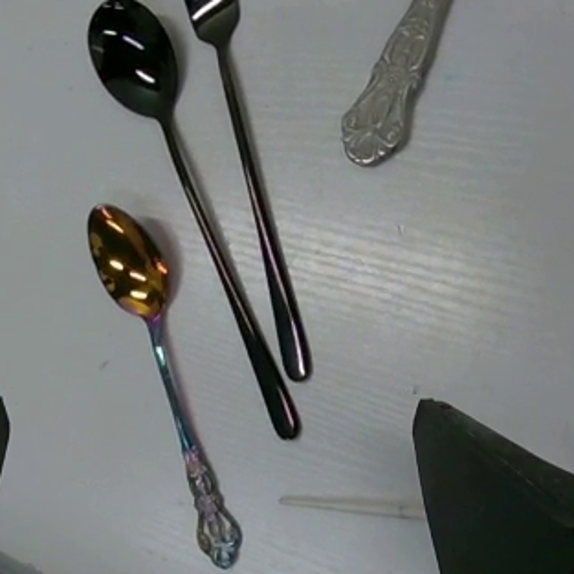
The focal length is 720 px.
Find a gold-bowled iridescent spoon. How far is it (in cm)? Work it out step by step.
Pixel: (131, 264)
Endpoints: (109, 206), (238, 553)
Span in the image = sqrt((238 - 109)**2 + (553 - 206)**2) = 370 px
Real span ~ 15.8 cm
Depth = focal length * real span / span in the image = 720 * 15.8 / 370 = 30.7 cm
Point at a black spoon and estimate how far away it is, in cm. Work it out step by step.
Pixel: (131, 44)
Endpoints: (111, 1), (286, 438)
Span in the image = sqrt((286 - 111)**2 + (438 - 1)**2) = 471 px
Real span ~ 20.3 cm
Depth = focal length * real span / span in the image = 720 * 20.3 / 471 = 31.0 cm
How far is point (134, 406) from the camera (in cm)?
32.8
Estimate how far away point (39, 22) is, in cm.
36.4
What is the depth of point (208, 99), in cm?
31.7
